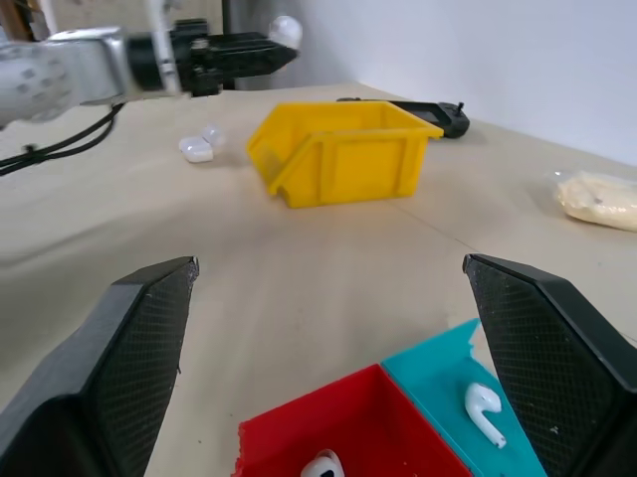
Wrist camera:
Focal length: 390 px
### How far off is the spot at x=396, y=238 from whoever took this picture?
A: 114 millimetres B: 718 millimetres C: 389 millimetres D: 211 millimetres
C: 389 millimetres

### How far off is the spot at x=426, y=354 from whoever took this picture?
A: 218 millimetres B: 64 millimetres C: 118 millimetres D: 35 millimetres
A: 218 millimetres

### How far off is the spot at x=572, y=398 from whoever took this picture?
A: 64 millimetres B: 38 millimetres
A: 64 millimetres

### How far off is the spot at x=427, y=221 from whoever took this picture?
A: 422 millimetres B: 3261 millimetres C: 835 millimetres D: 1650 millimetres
A: 422 millimetres

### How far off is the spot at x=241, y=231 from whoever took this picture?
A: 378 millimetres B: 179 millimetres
A: 378 millimetres

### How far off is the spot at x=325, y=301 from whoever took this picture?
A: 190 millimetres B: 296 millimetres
B: 296 millimetres

